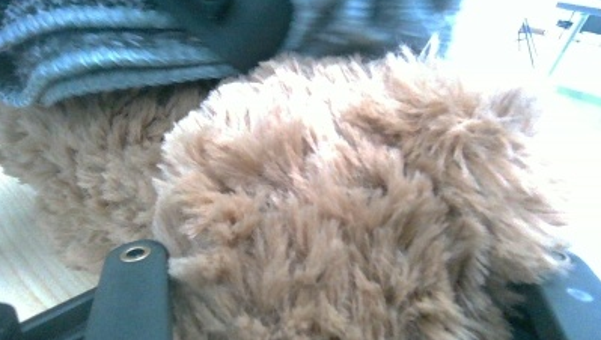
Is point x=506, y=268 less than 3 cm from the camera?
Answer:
no
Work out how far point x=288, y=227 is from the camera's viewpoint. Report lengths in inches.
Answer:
The depth is 2.7 in.
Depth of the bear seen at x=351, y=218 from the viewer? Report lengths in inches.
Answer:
It's about 2.6 in away.
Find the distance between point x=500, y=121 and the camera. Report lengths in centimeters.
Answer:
7.2 cm from the camera.
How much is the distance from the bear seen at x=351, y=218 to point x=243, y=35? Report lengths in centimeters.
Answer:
Around 7.3 cm, point to point.
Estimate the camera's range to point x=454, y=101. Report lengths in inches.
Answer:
2.9 in.
